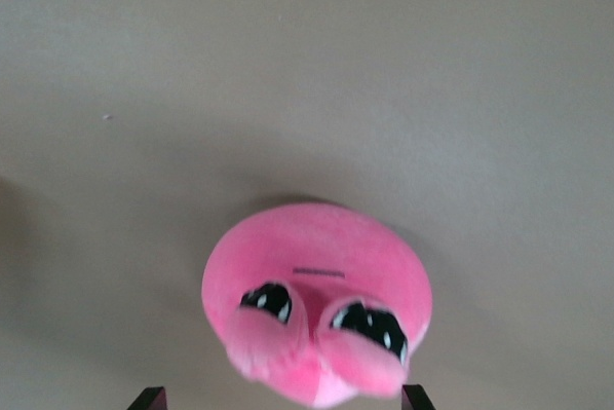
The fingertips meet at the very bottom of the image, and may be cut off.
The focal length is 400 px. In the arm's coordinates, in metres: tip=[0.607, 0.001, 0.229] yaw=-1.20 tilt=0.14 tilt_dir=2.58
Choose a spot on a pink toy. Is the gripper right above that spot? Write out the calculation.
Pink toy: pixel (316, 297)
Going straight down, the gripper lands at: (300, 341)
Offset right in the image ≈ 0.006 m
Offset up in the image ≈ 0.013 m
Image right, in the arm's axes = (cos(yaw), sin(yaw)) = (cos(-1.20), sin(-1.20)) = (0.362, -0.932)
Image up, in the arm's axes = (-sin(yaw), cos(yaw)) = (0.932, 0.362)
Move = offset right × image right + offset up × image up = 0.006 × (0.362, -0.932) + 0.013 × (0.932, 0.362) = (0.014, -0.001) m
Goal = tip + move = (0.607, 0.001) + (0.014, -0.001) = (0.621, 0.000) m
Distance to move = √(0.014² + (-0.001)²) = 0.014 m
Lined up (within 0.02 m)? 0.014 < 0.02, so yes
